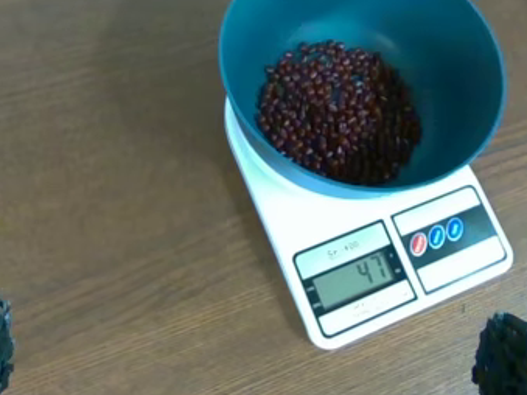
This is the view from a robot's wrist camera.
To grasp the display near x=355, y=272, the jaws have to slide right.
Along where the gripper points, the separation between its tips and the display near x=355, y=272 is 19.0 centimetres.
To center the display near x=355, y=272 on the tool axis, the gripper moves 6.6 centimetres right and 13.8 centimetres down.
